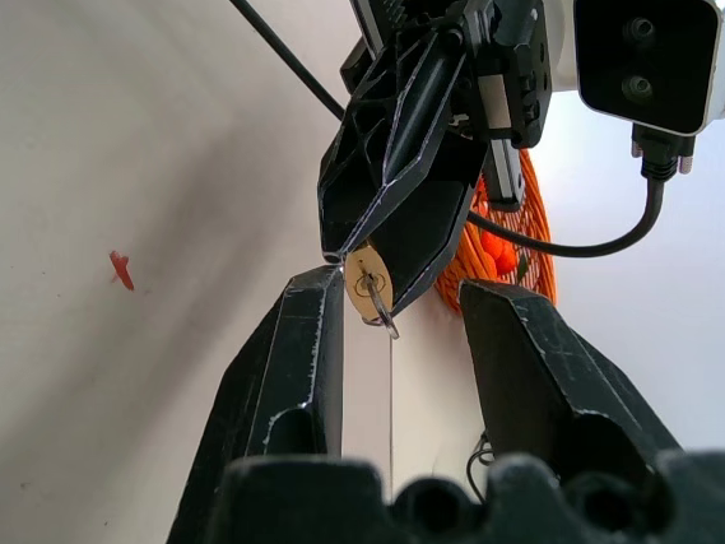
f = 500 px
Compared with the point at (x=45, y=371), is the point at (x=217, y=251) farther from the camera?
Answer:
yes
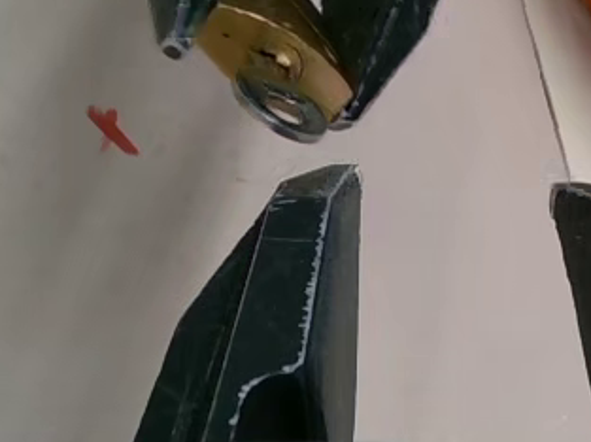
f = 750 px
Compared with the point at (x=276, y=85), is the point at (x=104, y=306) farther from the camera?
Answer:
yes
